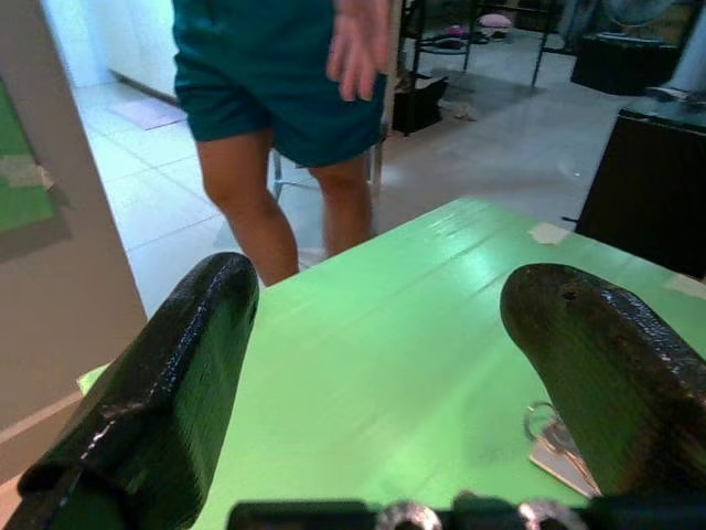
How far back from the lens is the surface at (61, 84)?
25.3in
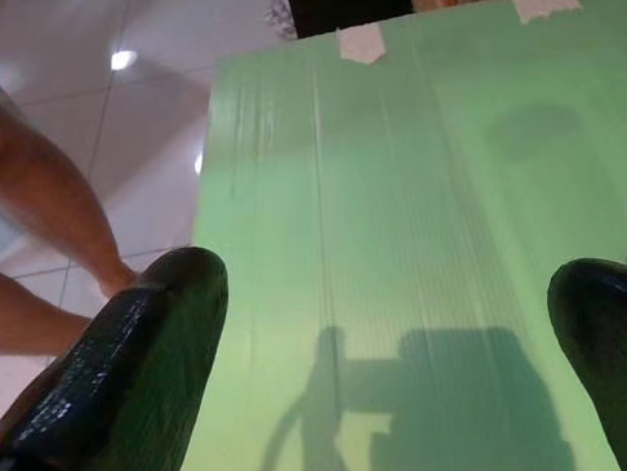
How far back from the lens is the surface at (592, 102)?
12.4in
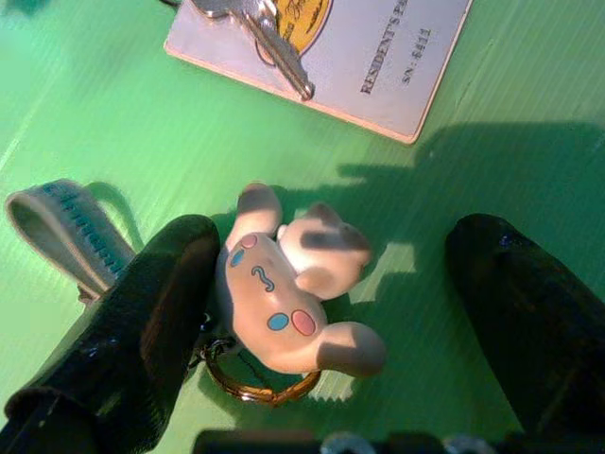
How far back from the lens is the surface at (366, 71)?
4.1in
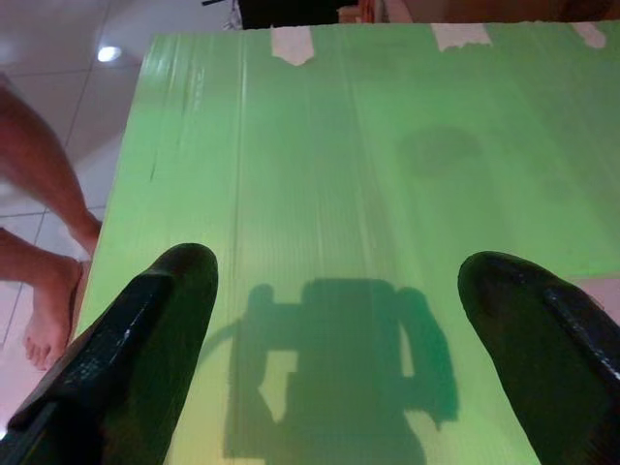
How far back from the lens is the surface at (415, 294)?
9.0in
